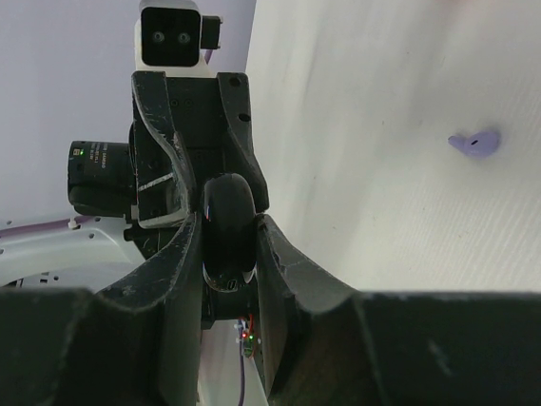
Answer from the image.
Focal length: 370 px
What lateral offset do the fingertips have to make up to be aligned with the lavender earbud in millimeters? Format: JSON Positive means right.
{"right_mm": 143}

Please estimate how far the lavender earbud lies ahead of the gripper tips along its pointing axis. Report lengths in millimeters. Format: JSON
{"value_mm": 67}

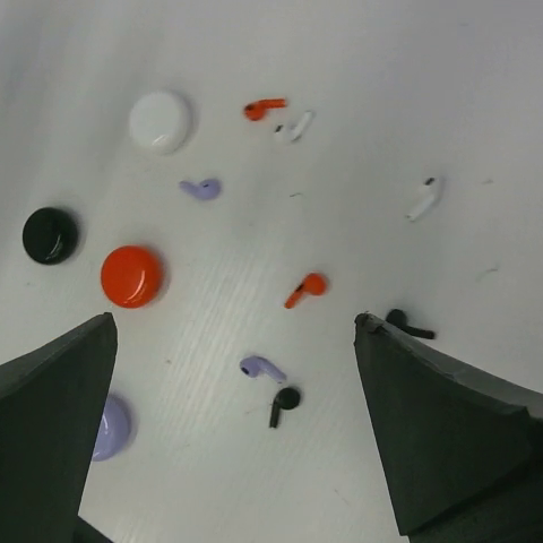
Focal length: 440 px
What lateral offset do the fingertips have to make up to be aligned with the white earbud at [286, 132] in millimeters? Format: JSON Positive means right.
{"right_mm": 36}

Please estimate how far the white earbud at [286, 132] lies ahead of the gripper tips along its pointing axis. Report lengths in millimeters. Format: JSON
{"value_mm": 193}

